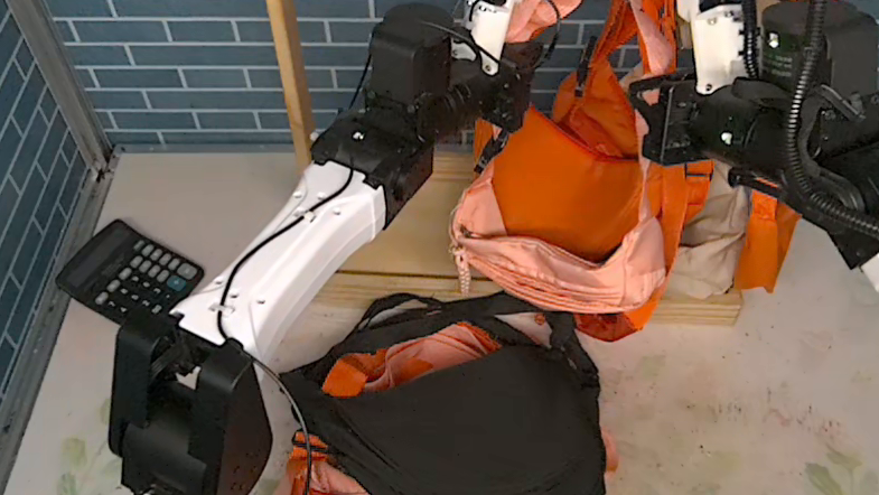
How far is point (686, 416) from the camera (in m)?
0.967
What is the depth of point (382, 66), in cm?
64.8
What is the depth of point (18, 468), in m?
0.927
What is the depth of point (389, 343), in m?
0.950
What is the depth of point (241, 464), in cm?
54.6
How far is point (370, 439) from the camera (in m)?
0.765
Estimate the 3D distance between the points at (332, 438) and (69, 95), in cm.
68.9
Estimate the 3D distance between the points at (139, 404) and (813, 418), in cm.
76.7
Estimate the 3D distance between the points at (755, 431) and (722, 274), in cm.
18.7
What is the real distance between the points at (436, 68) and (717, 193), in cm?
44.7
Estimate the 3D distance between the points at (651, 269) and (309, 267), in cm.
36.1
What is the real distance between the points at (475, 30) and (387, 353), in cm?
39.9
